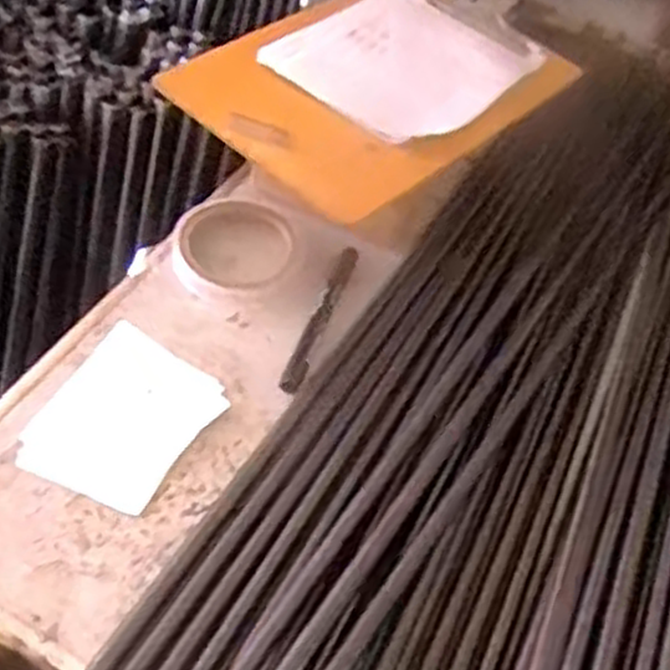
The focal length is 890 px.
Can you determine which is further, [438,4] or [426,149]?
[438,4]

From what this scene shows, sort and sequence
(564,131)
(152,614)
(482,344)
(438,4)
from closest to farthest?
(152,614)
(482,344)
(438,4)
(564,131)

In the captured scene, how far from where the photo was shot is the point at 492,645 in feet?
1.638

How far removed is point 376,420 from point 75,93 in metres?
0.512

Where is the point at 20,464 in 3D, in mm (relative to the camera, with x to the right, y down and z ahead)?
(-188, 77, 540)

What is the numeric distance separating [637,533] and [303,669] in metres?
0.223

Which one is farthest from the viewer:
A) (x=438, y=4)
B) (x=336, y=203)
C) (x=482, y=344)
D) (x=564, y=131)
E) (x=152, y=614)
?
(x=564, y=131)

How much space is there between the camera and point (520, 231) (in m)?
0.707

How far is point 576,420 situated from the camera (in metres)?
0.599

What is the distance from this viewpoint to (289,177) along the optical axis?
0.580 metres

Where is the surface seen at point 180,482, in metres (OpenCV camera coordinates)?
(-0.094, 0.091, 0.552)

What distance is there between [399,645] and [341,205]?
10.48 inches

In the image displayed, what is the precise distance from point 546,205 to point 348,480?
31.5 cm

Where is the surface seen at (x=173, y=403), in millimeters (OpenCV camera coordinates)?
(-105, 44, 584)

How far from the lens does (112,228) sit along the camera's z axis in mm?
955

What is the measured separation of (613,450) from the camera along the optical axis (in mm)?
584

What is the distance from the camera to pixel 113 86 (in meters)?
0.910

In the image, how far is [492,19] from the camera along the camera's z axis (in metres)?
0.719

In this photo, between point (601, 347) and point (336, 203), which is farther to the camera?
point (601, 347)

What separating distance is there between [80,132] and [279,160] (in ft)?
1.257

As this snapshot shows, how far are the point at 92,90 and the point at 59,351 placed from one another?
406 millimetres

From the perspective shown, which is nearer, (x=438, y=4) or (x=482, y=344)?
(x=482, y=344)

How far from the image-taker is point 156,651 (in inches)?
18.76
